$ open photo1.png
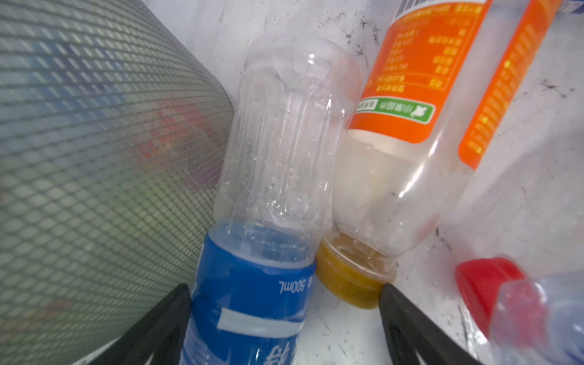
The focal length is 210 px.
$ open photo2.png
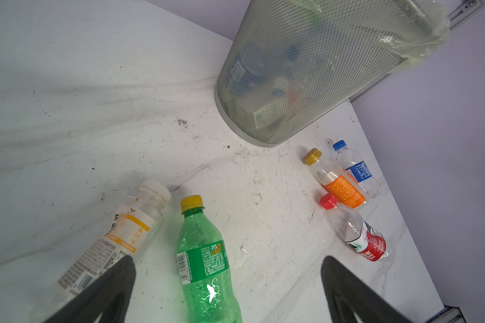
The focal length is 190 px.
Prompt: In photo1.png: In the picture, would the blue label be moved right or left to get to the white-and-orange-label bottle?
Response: Right

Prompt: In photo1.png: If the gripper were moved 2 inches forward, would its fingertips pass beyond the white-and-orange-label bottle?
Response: Yes

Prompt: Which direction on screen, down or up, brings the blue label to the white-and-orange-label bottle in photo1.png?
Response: Up

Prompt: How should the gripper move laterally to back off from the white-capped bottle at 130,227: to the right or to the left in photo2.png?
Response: Right

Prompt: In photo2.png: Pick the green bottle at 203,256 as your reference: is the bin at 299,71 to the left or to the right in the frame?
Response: Right

